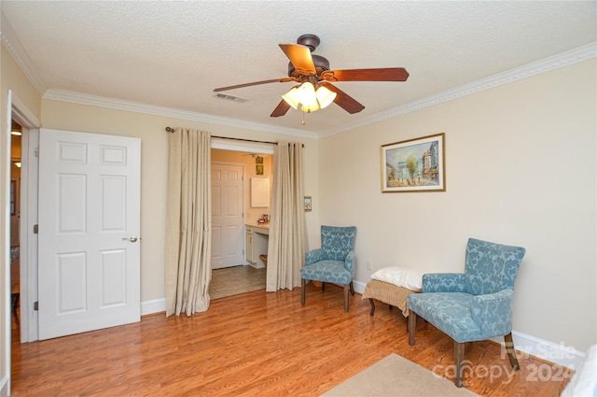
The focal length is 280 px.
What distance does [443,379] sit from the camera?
2.15 meters

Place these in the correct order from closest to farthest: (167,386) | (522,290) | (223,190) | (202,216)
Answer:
(167,386), (522,290), (202,216), (223,190)

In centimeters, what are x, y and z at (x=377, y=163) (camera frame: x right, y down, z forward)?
(107, -47, 386)

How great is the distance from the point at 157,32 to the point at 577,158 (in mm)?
3284

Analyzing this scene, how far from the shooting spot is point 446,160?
307 cm

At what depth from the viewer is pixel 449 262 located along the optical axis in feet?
10.0

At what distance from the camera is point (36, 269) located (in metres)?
2.83

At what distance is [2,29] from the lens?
5.98ft

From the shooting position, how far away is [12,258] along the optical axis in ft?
12.5

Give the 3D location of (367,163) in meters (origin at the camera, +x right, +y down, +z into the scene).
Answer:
(0.97, -0.49, 4.02)

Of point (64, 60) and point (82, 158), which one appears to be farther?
point (82, 158)

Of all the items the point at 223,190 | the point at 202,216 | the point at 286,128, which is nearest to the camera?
the point at 202,216

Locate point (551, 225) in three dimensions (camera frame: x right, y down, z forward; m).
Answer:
(2.11, 0.23, 2.36)

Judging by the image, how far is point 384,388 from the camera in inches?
81.2

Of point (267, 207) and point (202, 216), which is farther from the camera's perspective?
point (267, 207)

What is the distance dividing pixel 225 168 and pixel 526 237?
4883mm

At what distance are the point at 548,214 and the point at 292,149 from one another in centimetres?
316

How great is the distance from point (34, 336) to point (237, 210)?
358cm

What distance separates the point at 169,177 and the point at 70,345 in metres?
1.93

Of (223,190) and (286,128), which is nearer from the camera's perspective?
(286,128)

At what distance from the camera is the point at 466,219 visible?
290cm

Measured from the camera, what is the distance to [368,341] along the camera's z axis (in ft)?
9.00

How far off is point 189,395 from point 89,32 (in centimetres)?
262
